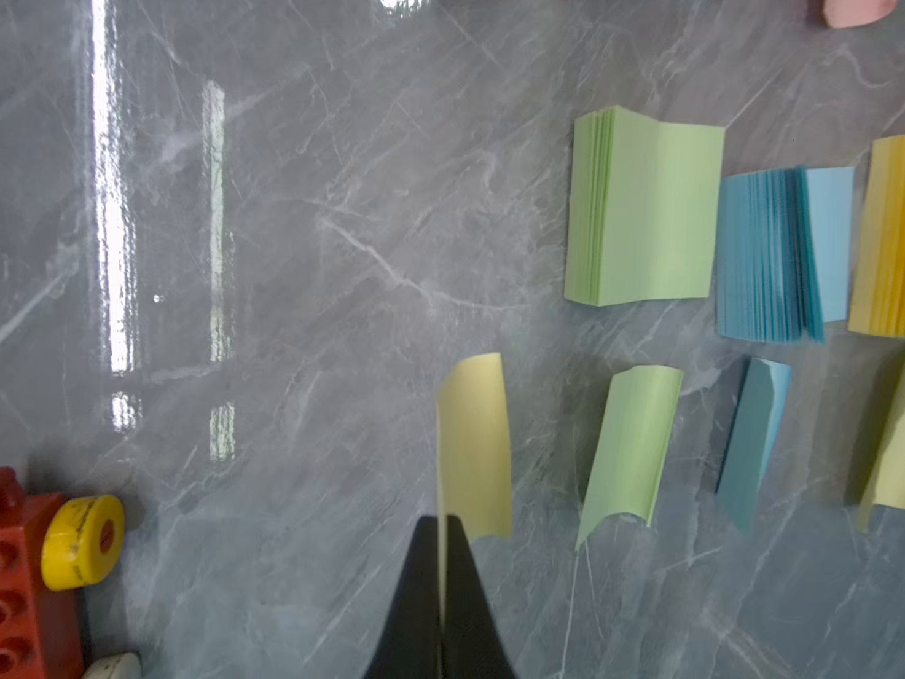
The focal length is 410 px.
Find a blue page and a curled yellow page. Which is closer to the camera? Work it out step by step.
Blue page: at (768, 375), depth ≈ 22.0 cm
Curled yellow page: at (896, 475), depth ≈ 26.2 cm
Compare the depths: 22.0 < 26.2
Answer: blue page
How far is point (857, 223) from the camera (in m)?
0.238
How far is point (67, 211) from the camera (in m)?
0.148
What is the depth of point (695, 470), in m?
0.232
